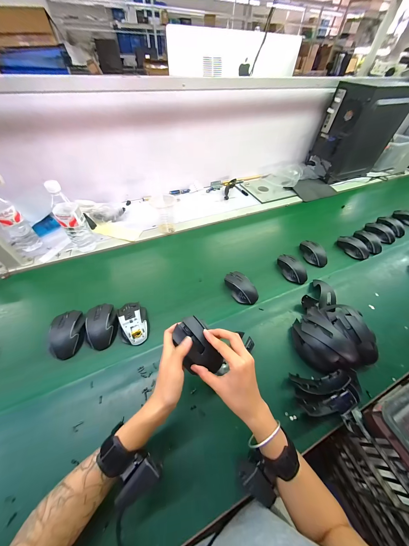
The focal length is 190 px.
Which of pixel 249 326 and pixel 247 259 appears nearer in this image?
pixel 249 326

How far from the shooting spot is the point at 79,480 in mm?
254

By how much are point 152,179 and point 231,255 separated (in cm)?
49.4

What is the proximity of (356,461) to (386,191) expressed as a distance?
132.0 centimetres

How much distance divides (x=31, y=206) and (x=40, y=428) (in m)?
0.708

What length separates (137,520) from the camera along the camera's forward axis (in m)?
0.295

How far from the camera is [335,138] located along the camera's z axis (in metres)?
0.927

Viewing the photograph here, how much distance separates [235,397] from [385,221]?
999mm

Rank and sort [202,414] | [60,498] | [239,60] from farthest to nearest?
[239,60] > [202,414] > [60,498]

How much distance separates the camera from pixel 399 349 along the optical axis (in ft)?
1.609

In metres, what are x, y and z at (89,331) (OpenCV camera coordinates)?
(-0.272, 0.139, 0.452)

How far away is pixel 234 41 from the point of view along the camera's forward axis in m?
0.793

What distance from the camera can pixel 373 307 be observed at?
562 mm

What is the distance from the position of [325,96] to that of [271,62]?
1.025 feet

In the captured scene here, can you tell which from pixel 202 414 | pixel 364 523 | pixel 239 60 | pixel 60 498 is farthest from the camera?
pixel 239 60

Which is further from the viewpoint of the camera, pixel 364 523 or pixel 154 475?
pixel 364 523

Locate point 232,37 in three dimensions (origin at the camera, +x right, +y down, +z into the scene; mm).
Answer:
(115, -971, 787)

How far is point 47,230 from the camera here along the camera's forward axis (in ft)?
2.340

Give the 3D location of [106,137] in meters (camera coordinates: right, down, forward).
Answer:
(-0.377, -0.518, 0.730)

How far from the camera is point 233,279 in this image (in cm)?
57.7

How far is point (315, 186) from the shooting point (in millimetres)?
1016

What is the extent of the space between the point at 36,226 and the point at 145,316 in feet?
1.921
